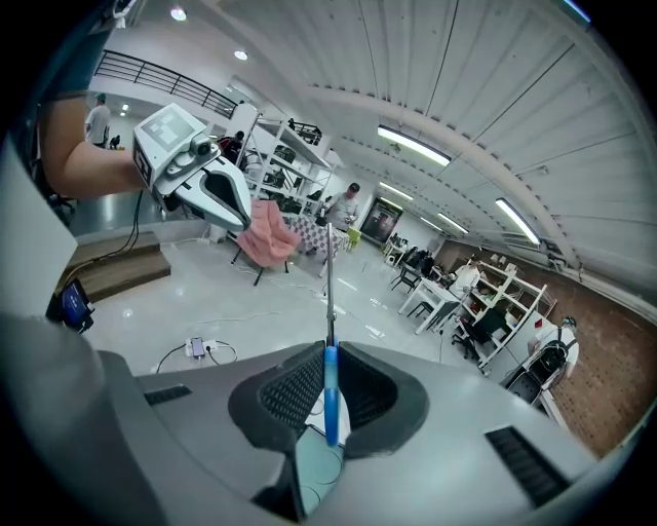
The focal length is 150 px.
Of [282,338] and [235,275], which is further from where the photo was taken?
[235,275]

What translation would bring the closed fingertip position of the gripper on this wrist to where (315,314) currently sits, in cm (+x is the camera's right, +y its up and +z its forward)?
(-22.8, -81.6, 255.7)

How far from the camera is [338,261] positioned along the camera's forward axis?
556.1 cm

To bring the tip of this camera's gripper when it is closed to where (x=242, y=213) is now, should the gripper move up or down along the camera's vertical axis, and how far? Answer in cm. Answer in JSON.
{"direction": "up", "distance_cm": 14.7}

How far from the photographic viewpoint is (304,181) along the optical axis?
5.442 metres

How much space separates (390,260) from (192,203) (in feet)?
28.684

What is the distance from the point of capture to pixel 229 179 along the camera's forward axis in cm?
23.7

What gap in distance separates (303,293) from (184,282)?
2095 millimetres

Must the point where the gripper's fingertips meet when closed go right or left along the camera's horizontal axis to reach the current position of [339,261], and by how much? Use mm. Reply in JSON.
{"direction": "right", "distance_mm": 379}

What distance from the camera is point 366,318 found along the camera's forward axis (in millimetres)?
3181

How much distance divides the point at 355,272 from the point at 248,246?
3.643 m

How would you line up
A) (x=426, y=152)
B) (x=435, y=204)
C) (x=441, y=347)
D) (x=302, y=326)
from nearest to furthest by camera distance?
(x=302, y=326) < (x=426, y=152) < (x=441, y=347) < (x=435, y=204)

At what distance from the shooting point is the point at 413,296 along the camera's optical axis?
12.015 feet

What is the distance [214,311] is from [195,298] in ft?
1.183

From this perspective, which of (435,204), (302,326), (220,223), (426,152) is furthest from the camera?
(435,204)

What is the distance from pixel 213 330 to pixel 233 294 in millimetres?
737

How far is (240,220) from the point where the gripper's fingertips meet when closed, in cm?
24.4

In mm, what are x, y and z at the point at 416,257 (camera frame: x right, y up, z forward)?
(4582, 432, 7545)

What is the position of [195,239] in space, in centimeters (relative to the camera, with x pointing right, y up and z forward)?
(-295.7, 57.0, 280.4)

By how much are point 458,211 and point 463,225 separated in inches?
53.48

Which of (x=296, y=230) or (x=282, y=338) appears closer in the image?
(x=282, y=338)

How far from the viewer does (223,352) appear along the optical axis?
4.545 feet

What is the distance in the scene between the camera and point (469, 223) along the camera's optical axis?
6.062 meters

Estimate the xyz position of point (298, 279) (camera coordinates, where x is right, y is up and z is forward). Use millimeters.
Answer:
(-680, -319, 3384)

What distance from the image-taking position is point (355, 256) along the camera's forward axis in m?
7.234

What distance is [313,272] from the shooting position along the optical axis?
3989 millimetres

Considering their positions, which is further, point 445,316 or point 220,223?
point 445,316
